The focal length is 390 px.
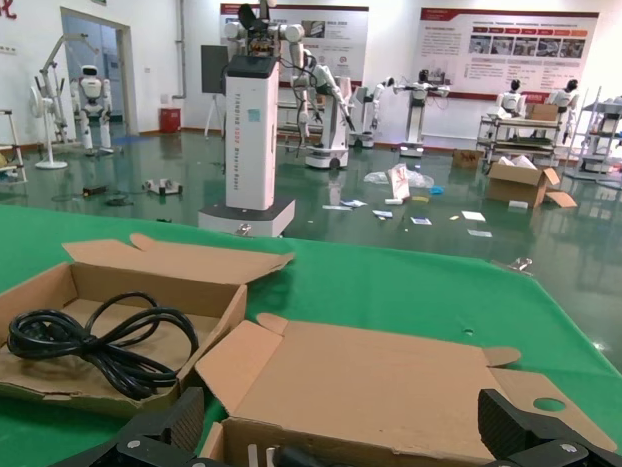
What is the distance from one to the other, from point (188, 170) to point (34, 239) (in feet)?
15.069

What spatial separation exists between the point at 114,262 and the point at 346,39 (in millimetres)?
6467

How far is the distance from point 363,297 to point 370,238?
248.9cm

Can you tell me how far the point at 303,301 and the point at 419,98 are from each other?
237.40 inches

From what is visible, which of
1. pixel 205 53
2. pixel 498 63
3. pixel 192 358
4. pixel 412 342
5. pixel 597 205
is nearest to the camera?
pixel 192 358

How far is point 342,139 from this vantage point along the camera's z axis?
16.658 ft

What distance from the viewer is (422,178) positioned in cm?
471.9

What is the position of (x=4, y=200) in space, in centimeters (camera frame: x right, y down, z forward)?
(-290.2, -31.3, 366.9)

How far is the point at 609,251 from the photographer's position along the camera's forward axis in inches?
121.08

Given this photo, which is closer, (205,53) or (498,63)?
(498,63)

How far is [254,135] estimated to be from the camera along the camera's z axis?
2496mm

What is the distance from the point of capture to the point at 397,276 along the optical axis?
670 millimetres

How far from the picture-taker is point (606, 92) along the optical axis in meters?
5.700

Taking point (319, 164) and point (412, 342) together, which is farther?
point (319, 164)

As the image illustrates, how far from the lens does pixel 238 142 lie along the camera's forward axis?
100.48 inches

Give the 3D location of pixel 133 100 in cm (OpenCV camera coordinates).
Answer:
(-290.7, -218.0, 638.2)

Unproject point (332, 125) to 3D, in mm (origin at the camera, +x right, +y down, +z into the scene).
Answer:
(271, -1364, 4955)

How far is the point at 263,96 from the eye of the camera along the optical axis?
2377 millimetres

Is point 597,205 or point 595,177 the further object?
point 595,177

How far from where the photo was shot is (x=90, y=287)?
0.524m

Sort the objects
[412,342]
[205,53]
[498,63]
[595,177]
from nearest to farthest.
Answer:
[412,342], [595,177], [498,63], [205,53]

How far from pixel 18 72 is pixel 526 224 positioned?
6.022 metres

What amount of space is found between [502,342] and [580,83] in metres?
6.928
